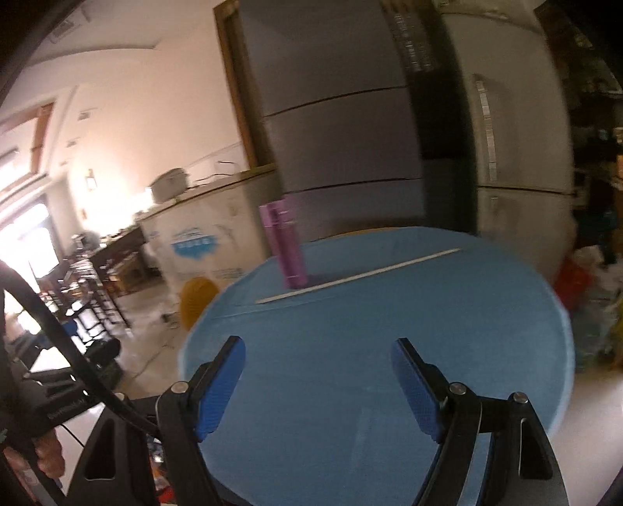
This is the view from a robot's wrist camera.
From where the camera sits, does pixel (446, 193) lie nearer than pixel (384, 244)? no
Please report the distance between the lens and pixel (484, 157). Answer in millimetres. 650 mm
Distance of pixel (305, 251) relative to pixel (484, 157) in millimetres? 775 mm
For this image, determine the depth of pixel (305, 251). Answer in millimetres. 807 mm
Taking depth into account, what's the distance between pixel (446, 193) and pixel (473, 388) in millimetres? 1384 mm
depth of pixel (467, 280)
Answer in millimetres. 480 mm
